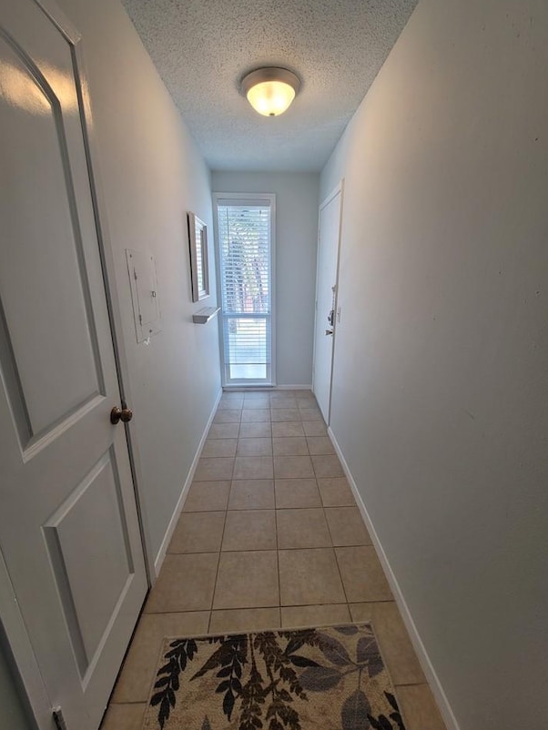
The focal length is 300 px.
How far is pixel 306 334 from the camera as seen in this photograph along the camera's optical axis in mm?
3689

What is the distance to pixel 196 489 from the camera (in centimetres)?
210

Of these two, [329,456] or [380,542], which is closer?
[380,542]

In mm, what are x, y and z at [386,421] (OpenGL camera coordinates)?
(555, -282, -1485)

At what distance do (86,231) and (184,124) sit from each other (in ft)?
5.77

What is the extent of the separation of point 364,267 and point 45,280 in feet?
5.12

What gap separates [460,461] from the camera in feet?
2.97

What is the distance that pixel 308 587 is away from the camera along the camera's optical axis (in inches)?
56.1

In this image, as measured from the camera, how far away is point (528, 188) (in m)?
0.66

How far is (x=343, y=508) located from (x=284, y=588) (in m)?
0.64

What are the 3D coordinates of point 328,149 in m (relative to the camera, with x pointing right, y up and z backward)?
(0.47, 1.83, -2.60)

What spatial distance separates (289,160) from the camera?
287 centimetres

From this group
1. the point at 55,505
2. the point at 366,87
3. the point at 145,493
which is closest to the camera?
the point at 55,505

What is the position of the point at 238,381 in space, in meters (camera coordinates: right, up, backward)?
(-0.44, -0.22, -3.88)

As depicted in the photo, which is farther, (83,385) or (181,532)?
(181,532)

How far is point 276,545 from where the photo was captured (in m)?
1.65

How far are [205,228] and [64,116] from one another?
2090 mm

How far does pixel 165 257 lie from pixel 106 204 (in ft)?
2.08

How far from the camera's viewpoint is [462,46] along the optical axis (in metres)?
0.89

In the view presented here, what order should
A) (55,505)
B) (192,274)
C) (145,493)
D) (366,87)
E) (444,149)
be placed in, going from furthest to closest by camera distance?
1. (192,274)
2. (366,87)
3. (145,493)
4. (444,149)
5. (55,505)

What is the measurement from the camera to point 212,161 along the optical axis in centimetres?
292

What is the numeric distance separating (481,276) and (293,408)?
8.67ft

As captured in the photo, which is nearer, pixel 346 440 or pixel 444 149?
pixel 444 149
